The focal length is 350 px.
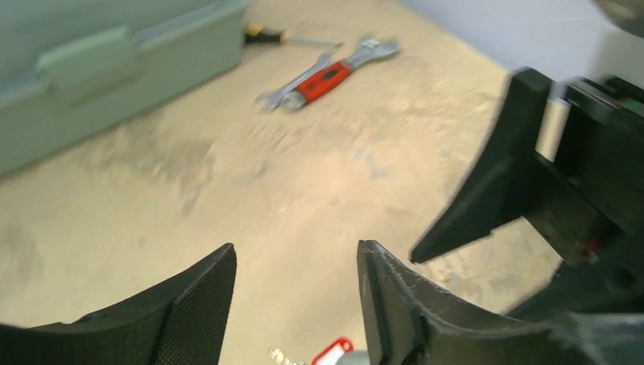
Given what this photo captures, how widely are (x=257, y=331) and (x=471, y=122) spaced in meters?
0.436

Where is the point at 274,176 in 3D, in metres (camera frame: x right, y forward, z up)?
(-0.061, 0.451, 0.007)

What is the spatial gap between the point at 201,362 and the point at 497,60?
75.3 centimetres

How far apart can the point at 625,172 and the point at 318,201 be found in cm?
32.6

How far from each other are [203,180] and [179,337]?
1.229 feet

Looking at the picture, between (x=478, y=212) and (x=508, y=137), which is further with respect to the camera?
(x=478, y=212)

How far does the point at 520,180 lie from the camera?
19.3cm

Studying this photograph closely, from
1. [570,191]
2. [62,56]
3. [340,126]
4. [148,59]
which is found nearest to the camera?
[570,191]

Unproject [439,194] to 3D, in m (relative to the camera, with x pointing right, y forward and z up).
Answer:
(0.157, 0.468, -0.016)

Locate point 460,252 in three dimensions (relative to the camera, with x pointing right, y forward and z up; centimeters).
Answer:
(17.2, 42.9, -8.7)

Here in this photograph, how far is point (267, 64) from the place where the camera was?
558 mm

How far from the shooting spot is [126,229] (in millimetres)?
391

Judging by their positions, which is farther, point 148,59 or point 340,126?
point 340,126

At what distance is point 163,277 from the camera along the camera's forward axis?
36.9 centimetres

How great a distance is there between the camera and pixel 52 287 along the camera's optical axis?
350mm

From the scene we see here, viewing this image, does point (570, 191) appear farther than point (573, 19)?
No

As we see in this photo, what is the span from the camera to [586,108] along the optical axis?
0.513ft

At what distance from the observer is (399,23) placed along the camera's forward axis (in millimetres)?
660

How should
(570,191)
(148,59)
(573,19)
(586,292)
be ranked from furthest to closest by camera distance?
(573,19) → (148,59) → (570,191) → (586,292)

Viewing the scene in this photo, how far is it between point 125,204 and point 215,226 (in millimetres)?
111

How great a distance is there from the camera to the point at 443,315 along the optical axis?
0.077 metres

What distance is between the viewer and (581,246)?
0.182 metres

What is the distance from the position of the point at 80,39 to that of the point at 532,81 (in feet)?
1.331
